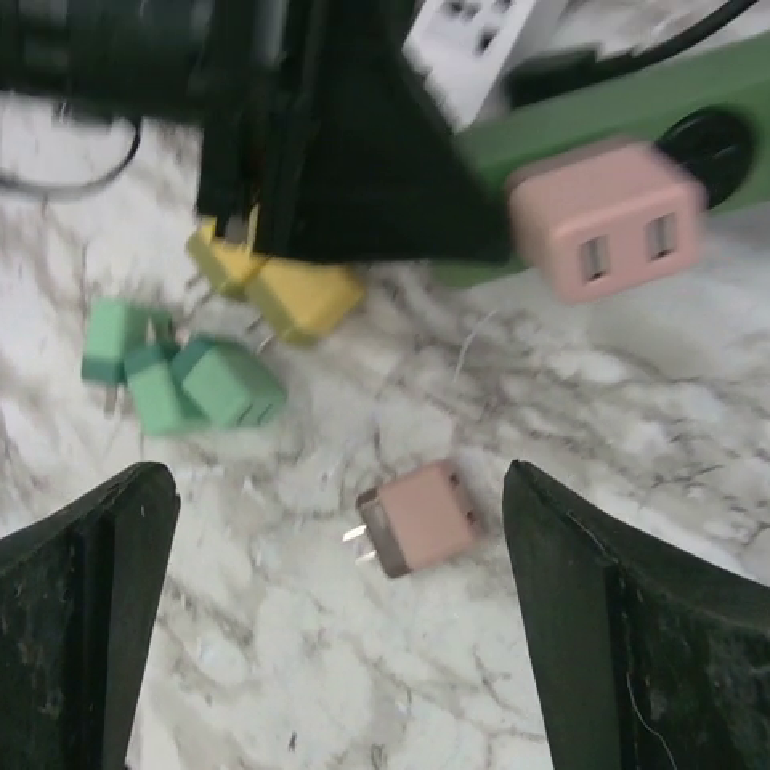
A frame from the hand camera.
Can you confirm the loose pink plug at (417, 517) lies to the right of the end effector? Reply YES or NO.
YES.
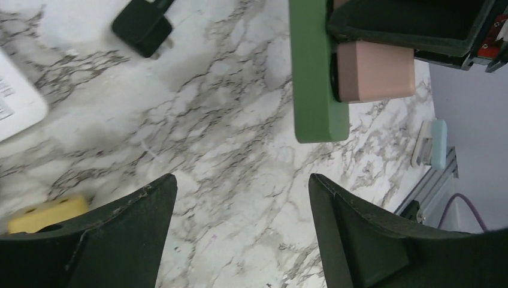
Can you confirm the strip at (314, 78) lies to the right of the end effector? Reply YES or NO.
YES.
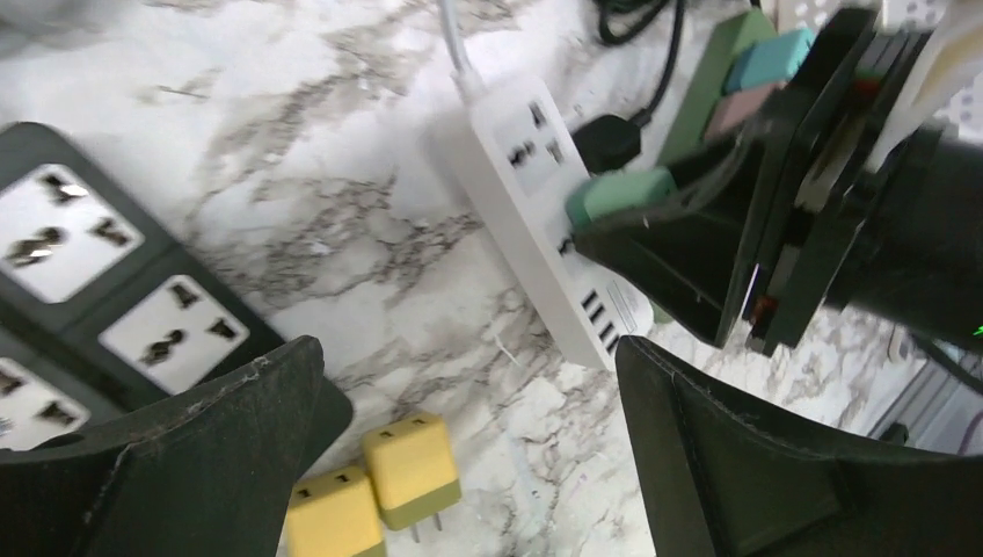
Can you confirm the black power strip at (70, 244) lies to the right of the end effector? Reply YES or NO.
NO.
